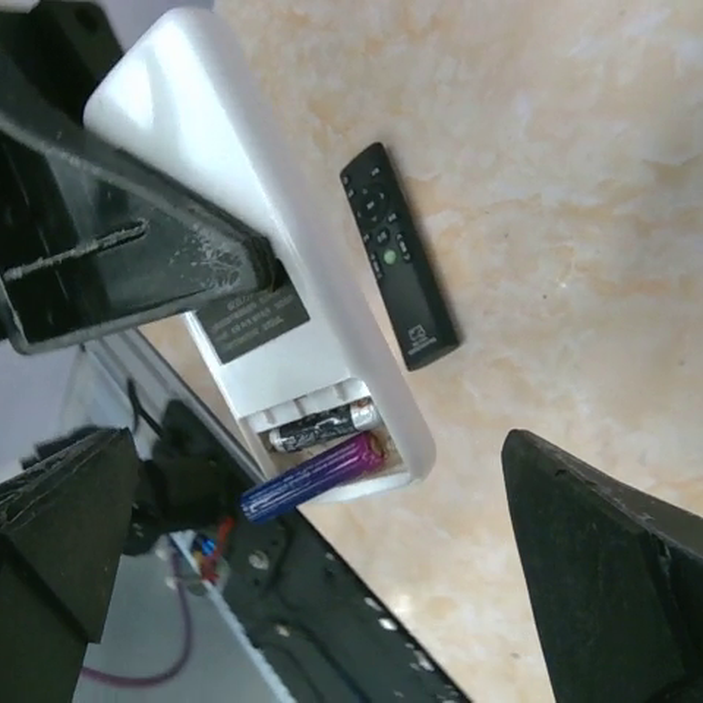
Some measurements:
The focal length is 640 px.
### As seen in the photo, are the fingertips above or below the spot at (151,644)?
above

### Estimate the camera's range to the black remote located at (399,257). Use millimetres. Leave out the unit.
401

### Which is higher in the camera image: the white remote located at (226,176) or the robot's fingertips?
the white remote located at (226,176)

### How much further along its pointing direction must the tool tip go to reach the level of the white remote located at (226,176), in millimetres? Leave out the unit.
53

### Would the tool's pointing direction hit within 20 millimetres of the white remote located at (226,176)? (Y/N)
N

